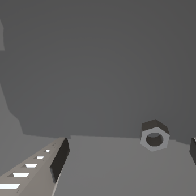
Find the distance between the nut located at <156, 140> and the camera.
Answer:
3.9 inches
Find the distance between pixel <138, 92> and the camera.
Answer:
3.6 inches
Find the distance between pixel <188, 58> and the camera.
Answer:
3.0 inches
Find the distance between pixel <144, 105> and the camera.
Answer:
3.7 inches
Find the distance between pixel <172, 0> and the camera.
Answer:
2.7 inches
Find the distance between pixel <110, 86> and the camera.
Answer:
3.7 inches
